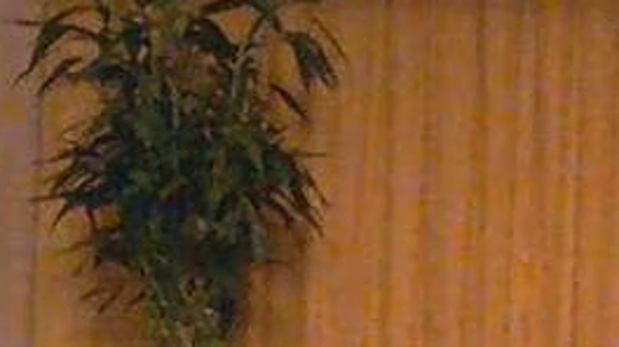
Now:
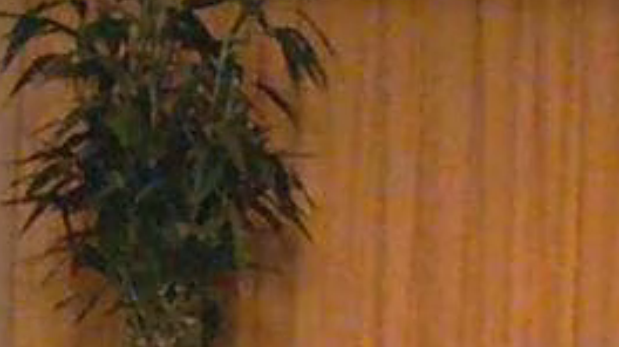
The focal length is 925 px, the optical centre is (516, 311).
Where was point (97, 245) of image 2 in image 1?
[121, 240]
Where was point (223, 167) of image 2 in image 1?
[241, 166]
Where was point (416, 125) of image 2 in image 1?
[421, 124]
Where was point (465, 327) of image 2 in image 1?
[468, 318]
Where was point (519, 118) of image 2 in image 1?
[520, 118]
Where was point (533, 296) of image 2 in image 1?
[533, 289]
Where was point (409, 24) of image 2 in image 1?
[414, 27]
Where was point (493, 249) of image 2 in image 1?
[495, 244]
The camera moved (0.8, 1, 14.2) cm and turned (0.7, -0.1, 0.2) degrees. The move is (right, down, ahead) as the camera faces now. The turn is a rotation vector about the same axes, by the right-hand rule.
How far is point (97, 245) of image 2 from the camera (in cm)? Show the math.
In image 1: (121, 240)
Lens distortion: small
With the camera's turn undone = (121, 240) rotated by (-0.7, 0.1, -0.2) degrees = (123, 253)
Shift in x = 123 − 97 = 26 px
Pixels from centre = 123 − 516 = -393 px
Depth = (focal length × move right − pixels from centre × move ahead) / shift = (925 × 0.8 − (-393) × 14.2) / 26 = (740 − (-5580.6)) / 26 = 6320.6 / 26 = 243.1 cm
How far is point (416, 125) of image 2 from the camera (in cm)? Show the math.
In image 1: (421, 124)
Lens distortion: small
With the camera's turn undone = (421, 124) rotated by (-0.7, 0.1, -0.2) degrees = (422, 136)
Shift in y = 136 − 125 = 11 px
Pixels from centre = 136 − 311 = -175 px
Depth = (focal length × move down − pixels from centre × move ahead) / shift = (925 × 1 − (-175) × 14.2) / 11 = (925 − (-2485)) / 11 = 3410 / 11 = 310.0 cm
